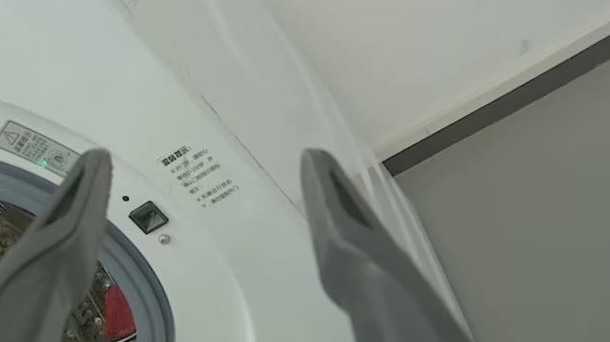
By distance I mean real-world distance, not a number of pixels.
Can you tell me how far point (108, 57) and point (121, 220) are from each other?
5.51 inches

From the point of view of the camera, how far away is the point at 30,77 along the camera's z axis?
0.857ft

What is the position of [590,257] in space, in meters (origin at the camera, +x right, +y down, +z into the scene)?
(0.358, 0.109, 0.707)

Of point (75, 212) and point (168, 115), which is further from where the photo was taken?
point (168, 115)

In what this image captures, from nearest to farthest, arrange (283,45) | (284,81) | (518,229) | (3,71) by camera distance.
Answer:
1. (3,71)
2. (284,81)
3. (283,45)
4. (518,229)

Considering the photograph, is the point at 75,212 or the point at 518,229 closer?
the point at 75,212

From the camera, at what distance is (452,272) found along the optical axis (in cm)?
81.5

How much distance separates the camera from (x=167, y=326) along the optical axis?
0.42 m

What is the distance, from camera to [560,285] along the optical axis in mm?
702

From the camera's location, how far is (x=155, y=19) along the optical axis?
28.1 centimetres

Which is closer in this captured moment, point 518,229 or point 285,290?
point 285,290

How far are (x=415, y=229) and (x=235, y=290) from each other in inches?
20.14

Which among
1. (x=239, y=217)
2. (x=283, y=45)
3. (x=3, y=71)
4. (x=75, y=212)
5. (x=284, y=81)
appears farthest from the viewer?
(x=283, y=45)

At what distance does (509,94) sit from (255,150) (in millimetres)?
781

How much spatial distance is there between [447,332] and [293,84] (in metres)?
0.52

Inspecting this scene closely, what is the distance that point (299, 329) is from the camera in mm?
390

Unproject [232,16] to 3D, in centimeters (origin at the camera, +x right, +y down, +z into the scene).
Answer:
(-7.2, -15.8, 47.8)

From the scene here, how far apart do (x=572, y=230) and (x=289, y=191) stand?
560mm

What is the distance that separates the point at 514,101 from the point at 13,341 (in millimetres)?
1024

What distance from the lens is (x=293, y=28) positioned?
89.8 cm

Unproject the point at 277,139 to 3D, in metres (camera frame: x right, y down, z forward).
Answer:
(-0.022, -0.025, 0.380)

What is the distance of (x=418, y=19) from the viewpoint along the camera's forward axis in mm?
900

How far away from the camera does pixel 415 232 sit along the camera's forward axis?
2.670ft
